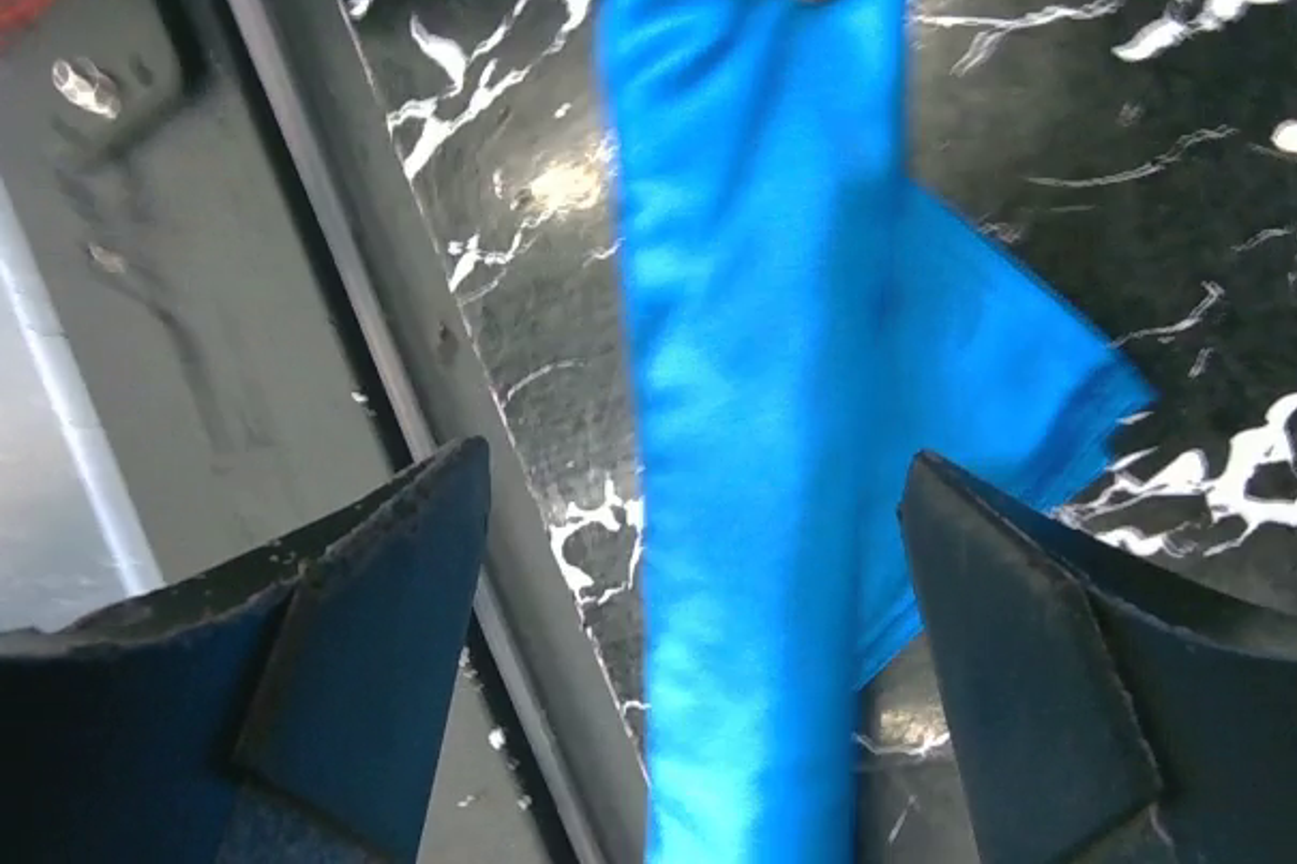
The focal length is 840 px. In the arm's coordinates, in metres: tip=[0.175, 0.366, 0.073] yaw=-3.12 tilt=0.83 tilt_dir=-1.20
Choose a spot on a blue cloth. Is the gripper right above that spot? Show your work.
Blue cloth: at (826, 329)
Where the gripper would land: (742, 433)
Offset right in the picture ≈ 0.017 m
Offset up in the picture ≈ 0.022 m
Picture right, in the arm's axes = (cos(yaw), sin(yaw)) = (cos(-3.12), sin(-3.12)) = (-1.000, -0.022)
Picture up, in the arm's axes = (-sin(yaw), cos(yaw)) = (0.022, -1.000)
Move = offset right × picture right + offset up × picture up = 0.017 × (-1.000, -0.022) + 0.022 × (0.022, -1.000) = (-0.017, -0.022) m
Target = tip + move = (0.175, 0.366) + (-0.017, -0.022) = (0.158, 0.344) m
Length of the move = √((-0.017)² + (-0.022)²) = 0.028 m
Lined up (within 0.02 m)? 0.028 ≥ 0.02, so no
